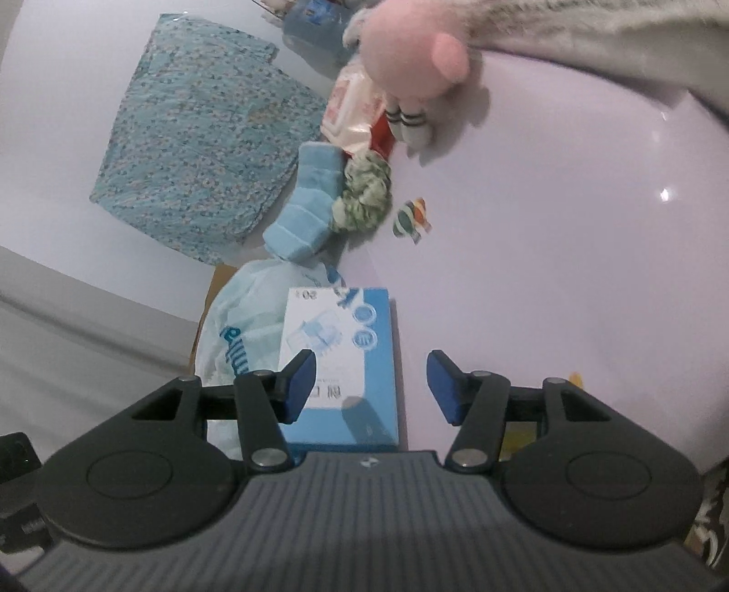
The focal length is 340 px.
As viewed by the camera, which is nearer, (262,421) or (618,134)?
(262,421)

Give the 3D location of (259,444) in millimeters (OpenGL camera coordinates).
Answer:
(-23, -31, -63)

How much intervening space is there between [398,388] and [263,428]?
176 mm

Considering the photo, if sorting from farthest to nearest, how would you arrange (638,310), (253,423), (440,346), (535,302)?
(440,346) → (535,302) → (638,310) → (253,423)

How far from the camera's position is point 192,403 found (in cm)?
7.5

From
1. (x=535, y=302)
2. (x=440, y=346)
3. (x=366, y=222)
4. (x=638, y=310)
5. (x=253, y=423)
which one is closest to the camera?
(x=253, y=423)

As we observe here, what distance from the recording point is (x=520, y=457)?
0.183 feet

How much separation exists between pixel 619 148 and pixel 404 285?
183mm

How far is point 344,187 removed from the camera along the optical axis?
350 mm

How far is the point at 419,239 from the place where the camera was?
10.22 inches

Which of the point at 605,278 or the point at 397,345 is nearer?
the point at 605,278

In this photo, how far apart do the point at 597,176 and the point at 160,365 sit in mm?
1919

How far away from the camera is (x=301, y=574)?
0.109 ft

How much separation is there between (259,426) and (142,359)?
1.878 metres

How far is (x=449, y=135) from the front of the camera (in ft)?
0.827

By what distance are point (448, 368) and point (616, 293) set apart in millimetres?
86

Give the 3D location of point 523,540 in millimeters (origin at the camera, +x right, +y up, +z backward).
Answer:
(23, -37, -37)

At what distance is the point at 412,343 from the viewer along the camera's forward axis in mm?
237

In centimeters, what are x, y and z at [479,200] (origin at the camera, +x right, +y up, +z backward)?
(7.1, 6.2, -20.8)

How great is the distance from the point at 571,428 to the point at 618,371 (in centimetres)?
7.7

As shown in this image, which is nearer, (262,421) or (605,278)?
(262,421)

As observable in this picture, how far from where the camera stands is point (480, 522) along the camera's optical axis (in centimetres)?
4.2

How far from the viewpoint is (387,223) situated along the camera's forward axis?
31.4 cm
